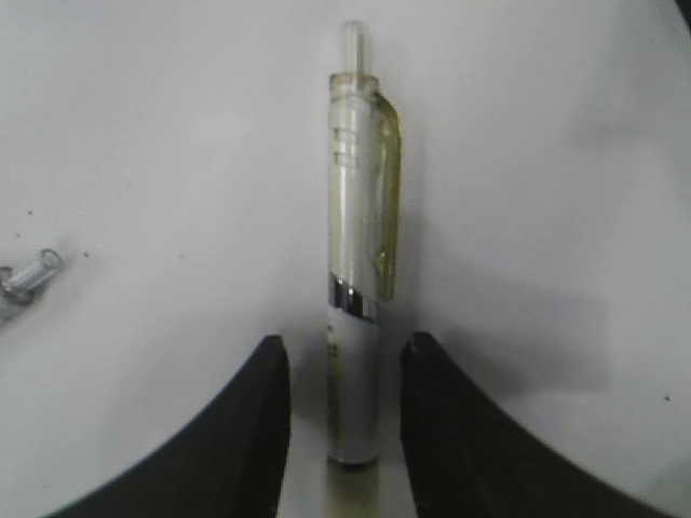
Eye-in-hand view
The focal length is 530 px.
Report the horizontal and vertical correction that brings the gripper in line with the pen at x=363, y=121. I need it in inches.
Answer:
right: 0.2in / up: 1.9in
How far away does the pen at x=363, y=121 sit from the point where this was shot? I need it in inches.
Answer:
4.4in
